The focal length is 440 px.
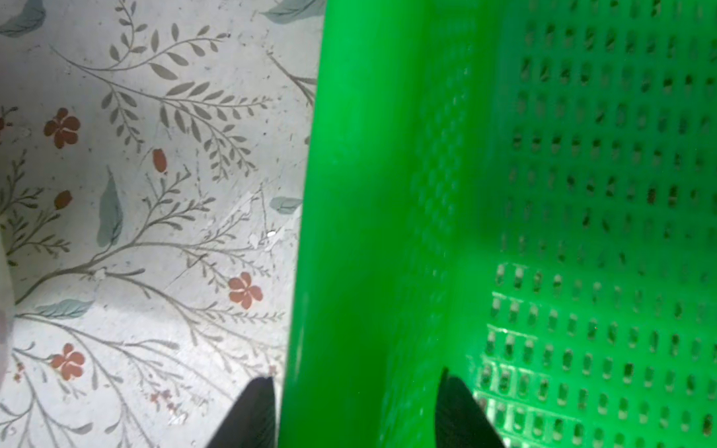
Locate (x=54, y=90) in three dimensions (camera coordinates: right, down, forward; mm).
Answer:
(-133, -55, 188)

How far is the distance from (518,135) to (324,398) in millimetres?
107

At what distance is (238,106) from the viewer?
6.96 inches

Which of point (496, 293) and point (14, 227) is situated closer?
point (496, 293)

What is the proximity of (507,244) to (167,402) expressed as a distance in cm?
15.3

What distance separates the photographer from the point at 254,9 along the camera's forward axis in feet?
0.556

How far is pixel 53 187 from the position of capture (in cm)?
19.5

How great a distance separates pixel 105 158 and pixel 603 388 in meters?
0.209

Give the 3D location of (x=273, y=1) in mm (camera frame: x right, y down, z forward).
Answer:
(-34, -84, 168)

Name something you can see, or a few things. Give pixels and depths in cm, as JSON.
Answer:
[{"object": "green basket", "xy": [709, 106], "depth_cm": 14.2}]

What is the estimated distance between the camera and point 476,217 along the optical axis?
6.17 inches

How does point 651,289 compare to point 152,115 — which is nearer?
point 651,289

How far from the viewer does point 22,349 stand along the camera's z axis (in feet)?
0.686

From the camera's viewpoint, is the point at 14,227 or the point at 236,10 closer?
the point at 236,10

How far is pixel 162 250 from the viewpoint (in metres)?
0.191

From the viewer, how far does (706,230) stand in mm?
149

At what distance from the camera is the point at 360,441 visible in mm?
91

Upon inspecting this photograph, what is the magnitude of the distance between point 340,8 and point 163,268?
0.149 meters
